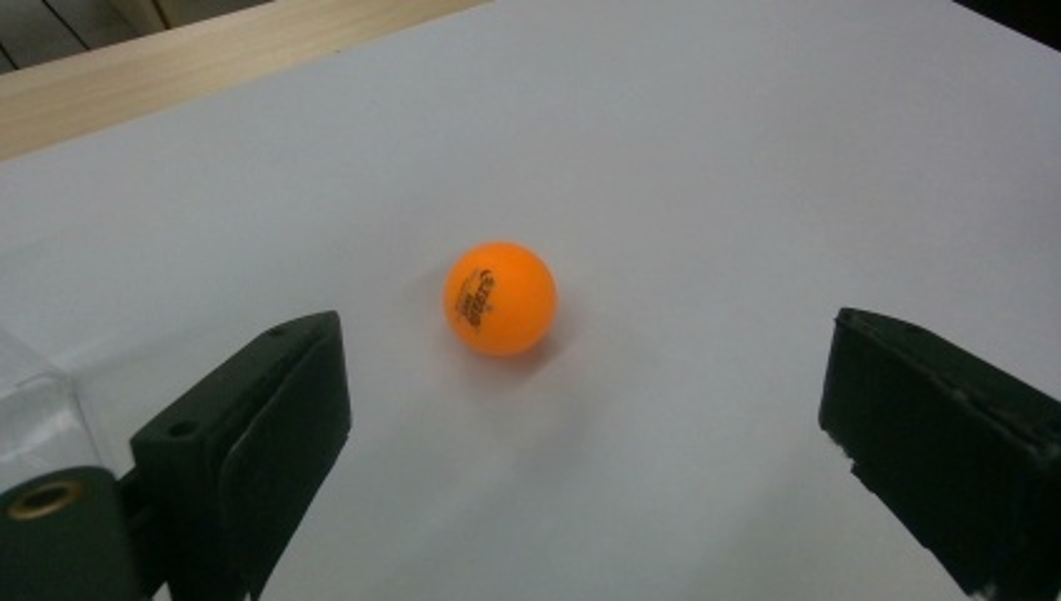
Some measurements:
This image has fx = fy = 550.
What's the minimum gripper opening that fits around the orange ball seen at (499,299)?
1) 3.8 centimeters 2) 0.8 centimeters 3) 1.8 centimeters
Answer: 1
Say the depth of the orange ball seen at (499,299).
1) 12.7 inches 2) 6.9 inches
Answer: 2
